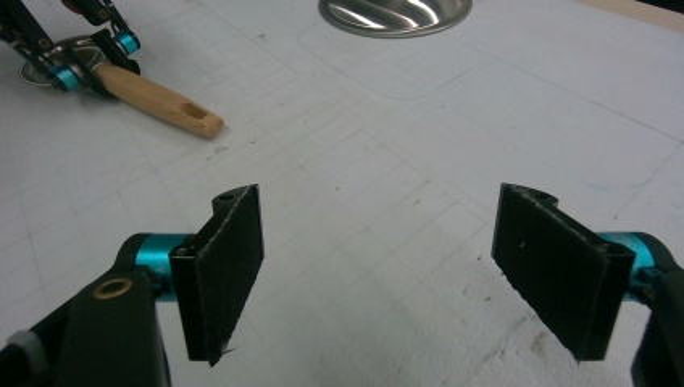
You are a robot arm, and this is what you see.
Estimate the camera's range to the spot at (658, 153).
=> Around 7.9 in.
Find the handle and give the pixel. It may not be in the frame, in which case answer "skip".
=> (160, 100)
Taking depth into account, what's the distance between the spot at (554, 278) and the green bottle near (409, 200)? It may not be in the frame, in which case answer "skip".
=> skip
